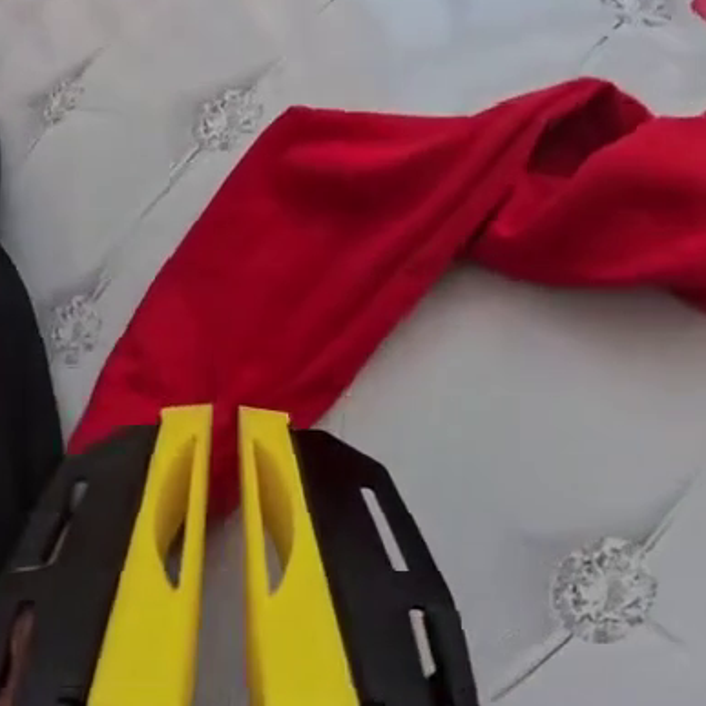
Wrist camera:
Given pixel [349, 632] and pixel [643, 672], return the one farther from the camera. Pixel [643, 672]
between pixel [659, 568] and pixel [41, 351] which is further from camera Pixel [41, 351]
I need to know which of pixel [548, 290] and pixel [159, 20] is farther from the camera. Pixel [159, 20]
